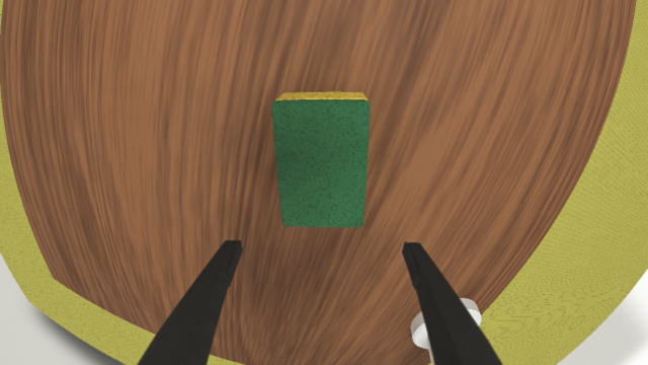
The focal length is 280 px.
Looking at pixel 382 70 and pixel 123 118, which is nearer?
pixel 382 70

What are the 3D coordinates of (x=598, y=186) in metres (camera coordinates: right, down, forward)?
(1.826, 0.024, 1.195)

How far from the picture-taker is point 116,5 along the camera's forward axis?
14.9 centimetres

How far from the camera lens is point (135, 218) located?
24.5 cm

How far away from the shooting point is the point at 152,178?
0.726ft

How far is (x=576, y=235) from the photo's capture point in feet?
4.54

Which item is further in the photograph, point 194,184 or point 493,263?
point 493,263

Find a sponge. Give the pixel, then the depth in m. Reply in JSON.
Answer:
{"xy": [321, 157], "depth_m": 0.168}

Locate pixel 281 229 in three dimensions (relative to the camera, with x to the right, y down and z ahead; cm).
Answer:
(-3.7, 4.1, 23.9)

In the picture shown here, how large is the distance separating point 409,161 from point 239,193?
0.14 meters

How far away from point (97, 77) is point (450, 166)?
12.34 inches

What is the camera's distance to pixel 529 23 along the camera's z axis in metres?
0.15

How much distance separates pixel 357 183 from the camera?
0.17 meters

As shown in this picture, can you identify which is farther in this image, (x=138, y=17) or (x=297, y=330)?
(x=297, y=330)

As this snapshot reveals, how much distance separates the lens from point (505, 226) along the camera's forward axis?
0.23m

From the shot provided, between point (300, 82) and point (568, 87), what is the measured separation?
22.8cm

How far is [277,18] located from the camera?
0.527 ft

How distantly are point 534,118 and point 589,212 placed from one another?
2025 millimetres
